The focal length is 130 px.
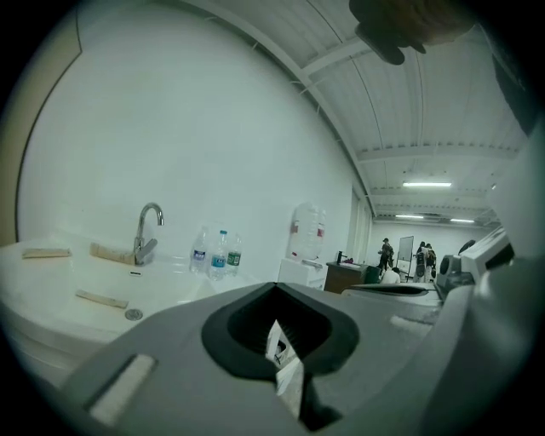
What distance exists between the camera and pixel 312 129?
1.313m

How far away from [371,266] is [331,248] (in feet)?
5.003

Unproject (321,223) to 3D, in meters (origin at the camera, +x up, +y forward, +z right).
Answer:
(-0.043, 0.984, 0.379)

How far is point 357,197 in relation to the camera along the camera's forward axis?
3491mm

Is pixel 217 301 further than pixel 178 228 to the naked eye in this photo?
No

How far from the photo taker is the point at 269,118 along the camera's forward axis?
2.802 ft

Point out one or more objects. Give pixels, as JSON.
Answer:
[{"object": "water dispenser", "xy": [308, 232]}]

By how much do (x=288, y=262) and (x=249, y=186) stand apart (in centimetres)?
62.9

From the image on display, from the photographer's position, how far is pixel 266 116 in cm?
83.7

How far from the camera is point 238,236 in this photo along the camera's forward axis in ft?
2.063

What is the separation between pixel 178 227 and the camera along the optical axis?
1.674ft

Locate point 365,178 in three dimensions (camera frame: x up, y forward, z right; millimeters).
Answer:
(1010, 2779, 2331)

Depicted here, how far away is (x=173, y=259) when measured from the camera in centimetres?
48.6

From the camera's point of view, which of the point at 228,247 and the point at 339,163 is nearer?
the point at 228,247

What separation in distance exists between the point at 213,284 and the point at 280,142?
3.452 ft

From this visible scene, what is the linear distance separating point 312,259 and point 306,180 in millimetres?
748

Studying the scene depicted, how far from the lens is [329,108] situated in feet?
4.172

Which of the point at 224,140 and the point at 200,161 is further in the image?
the point at 224,140
